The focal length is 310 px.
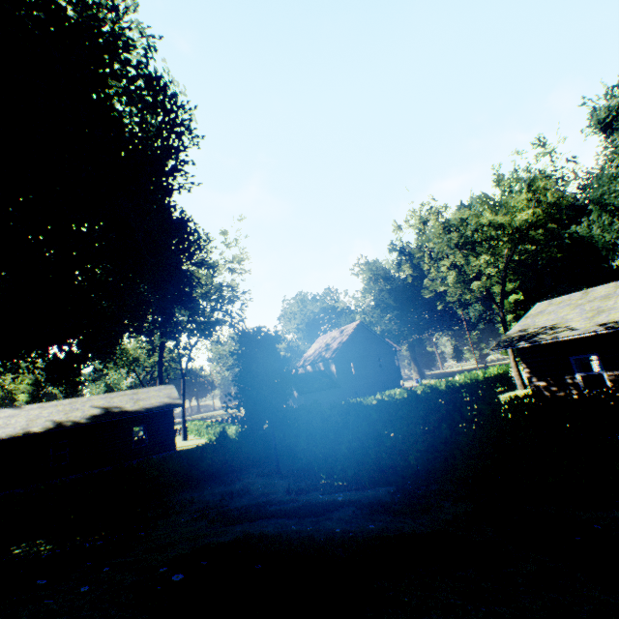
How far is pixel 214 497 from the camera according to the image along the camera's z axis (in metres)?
14.7

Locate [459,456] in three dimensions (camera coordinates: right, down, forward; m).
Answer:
(4.00, 3.90, 8.23)

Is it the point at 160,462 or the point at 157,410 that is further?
the point at 157,410

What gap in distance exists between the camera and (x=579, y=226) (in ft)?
159

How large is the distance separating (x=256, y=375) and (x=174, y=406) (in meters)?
12.0

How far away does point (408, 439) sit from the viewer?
31.5ft

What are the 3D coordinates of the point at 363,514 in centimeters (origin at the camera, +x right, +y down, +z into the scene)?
(102, 388, 588)

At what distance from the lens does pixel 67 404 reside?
1013 inches

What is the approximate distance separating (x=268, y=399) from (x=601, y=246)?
55.4 metres

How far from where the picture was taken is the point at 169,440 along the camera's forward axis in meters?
25.3

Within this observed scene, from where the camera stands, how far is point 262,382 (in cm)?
1680

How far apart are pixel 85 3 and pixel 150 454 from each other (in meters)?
26.3

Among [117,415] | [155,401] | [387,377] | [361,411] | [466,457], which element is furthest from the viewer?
[387,377]

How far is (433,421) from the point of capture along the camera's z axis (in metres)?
8.85

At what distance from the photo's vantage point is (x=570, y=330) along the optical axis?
523 inches

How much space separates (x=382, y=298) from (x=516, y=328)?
5775 centimetres

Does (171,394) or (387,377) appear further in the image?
(387,377)

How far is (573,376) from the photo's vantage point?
45.5 feet

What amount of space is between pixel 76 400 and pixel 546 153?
43.9m

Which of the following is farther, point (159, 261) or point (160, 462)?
point (159, 261)

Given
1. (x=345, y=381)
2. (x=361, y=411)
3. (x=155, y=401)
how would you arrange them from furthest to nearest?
(x=345, y=381) → (x=155, y=401) → (x=361, y=411)

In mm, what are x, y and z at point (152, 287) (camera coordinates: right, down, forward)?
(-10077, -1395, 19844)

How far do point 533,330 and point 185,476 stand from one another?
20.1 m
